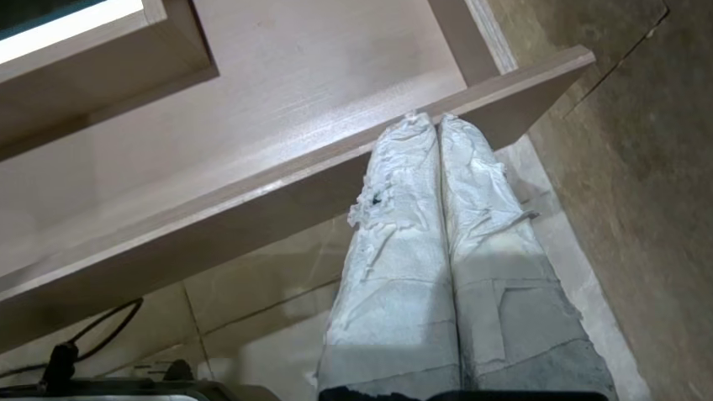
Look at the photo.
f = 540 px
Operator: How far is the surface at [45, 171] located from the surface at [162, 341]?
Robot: The estimated distance from the surface at [162, 341] to the surface at [45, 171] is 33.9 cm.
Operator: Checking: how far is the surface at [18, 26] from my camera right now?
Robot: The distance between the lens and the surface at [18, 26] is 68.0 cm.
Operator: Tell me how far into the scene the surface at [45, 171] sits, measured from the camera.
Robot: Seen from the camera, the surface at [45, 171] lies at a depth of 61.3 cm.
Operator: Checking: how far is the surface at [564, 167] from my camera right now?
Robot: The distance from the camera to the surface at [564, 167] is 74.0 cm.
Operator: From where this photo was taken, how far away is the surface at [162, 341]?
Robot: Relative to the camera, the surface at [162, 341] sits at a depth of 84.4 cm.
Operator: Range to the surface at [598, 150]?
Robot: As far as I can tell, the surface at [598, 150] is 61.3 cm from the camera.
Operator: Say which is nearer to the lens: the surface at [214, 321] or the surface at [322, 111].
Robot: When the surface at [214, 321] and the surface at [322, 111] are compared by distance to the camera, the closer is the surface at [322, 111].
